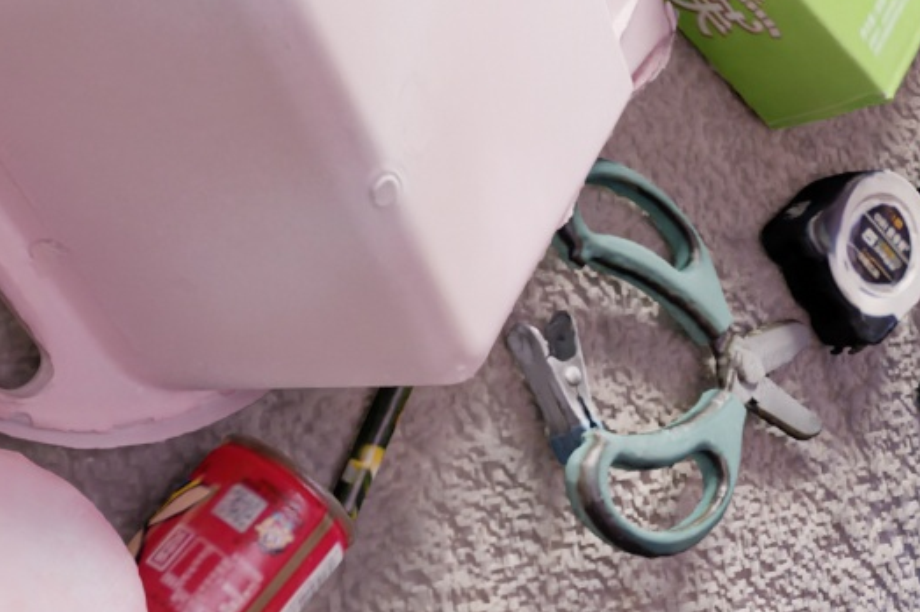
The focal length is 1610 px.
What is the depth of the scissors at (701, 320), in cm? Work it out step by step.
Opposite edges: (635, 170), (643, 557)
True size across the view: about 14.6 cm
Size in the image = sqrt((643 - 635)^2 + (557 - 170)^2) = 387 px
Depth = focal length * true size / size in the image = 1610 * 14.6 / 387 = 60.7 cm
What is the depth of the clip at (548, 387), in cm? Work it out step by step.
Opposite edges: (514, 323), (571, 456)
True size across the view: about 5.3 cm
Size in the image = sqrt((571 - 514)^2 + (456 - 323)^2) = 145 px
Depth = focal length * true size / size in the image = 1610 * 5.3 / 145 = 58.8 cm
